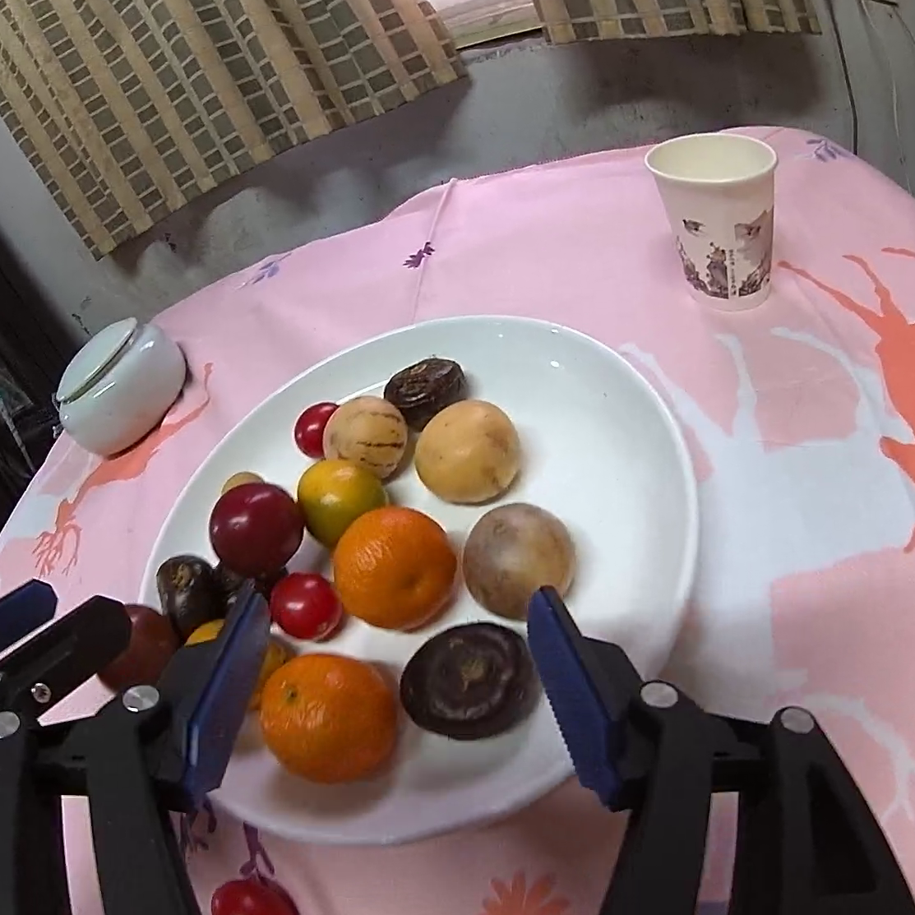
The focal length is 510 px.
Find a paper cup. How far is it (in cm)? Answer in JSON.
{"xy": [725, 252], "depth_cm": 19.5}
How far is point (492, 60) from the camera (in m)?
0.633
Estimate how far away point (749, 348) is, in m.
0.199
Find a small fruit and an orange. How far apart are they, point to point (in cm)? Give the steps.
Small fruit: at (469, 449), depth: about 20.0 cm
Orange: at (396, 564), depth: about 17.0 cm
Gap across the image: about 4.9 cm
Depth gap = 20.0 - 17.0 = 3.0 cm
Total distance = sqrt(gap across the image^2 + depth gap^2) = sqrt(4.9^2 + 3.0^2) = 5.7 cm
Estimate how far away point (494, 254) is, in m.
0.339
